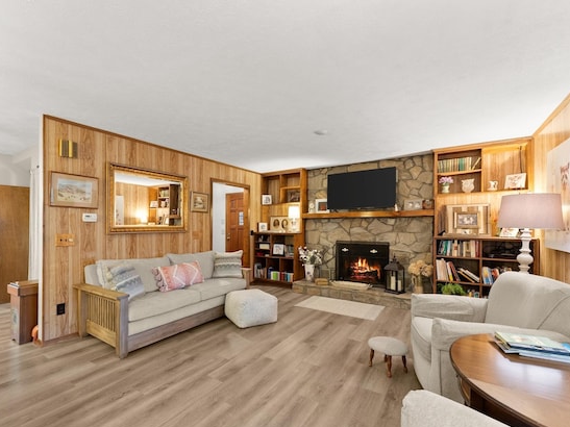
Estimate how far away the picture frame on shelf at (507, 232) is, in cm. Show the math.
Endpoints: (499, 232), (519, 233)
True span: about 27.2 cm
Apparent span = sqrt((519 - 499)^2 + (233 - 232)^2) = 20 px
Focal length: about 280 px
Distance from the camera = focal length * true span / apparent span = 280 * 27.2 / 20 = 380.8 cm
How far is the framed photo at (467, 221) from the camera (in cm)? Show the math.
Endpoints: (455, 220), (478, 220)
True span: about 35.0 cm
Apparent span = 478 - 455 = 23 px
Distance from the camera = focal length * true span / apparent span = 280 * 35.0 / 23 = 426.1 cm
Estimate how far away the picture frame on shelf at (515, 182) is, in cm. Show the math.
Endpoints: (504, 181), (526, 181)
True span: about 30.0 cm
Apparent span = 526 - 504 = 22 px
Distance from the camera = focal length * true span / apparent span = 280 * 30.0 / 22 = 381.8 cm
